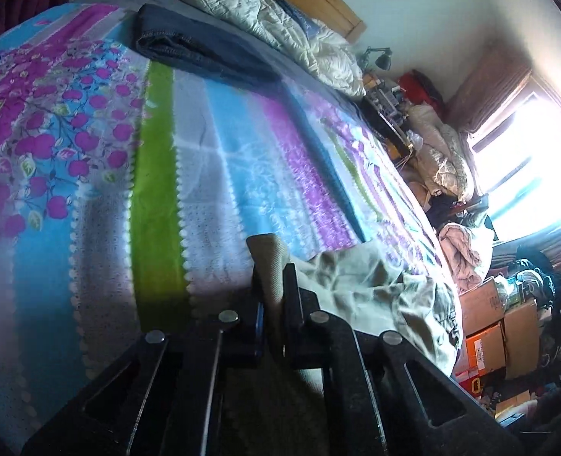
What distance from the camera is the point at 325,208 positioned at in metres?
0.357

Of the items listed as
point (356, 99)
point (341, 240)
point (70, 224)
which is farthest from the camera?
point (356, 99)

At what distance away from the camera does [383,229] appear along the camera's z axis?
0.471 m

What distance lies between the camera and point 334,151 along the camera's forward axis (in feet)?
1.693

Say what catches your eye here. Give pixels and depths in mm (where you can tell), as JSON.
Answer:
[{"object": "bright window", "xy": [535, 155]}, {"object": "rumpled pale duvet", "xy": [294, 29], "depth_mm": 866}, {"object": "colourful bedsheet", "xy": [218, 144], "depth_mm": 265}]

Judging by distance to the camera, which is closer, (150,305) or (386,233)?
(150,305)

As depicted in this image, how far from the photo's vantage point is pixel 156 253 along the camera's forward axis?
0.150 metres

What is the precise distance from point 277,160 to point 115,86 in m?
0.246

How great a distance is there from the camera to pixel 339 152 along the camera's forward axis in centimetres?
53.9

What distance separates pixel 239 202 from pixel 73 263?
0.170m

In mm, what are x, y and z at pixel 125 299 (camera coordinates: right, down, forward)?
(-95, 45, 118)

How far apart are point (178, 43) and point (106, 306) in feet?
1.267

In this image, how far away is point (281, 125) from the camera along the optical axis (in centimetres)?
41.2

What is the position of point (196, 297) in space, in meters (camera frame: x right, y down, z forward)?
(-0.060, 0.050, 0.157)

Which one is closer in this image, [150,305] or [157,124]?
[150,305]

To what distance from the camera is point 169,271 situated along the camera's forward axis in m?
0.151

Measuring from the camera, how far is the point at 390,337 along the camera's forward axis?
0.069 metres

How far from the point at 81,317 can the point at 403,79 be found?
2.520m
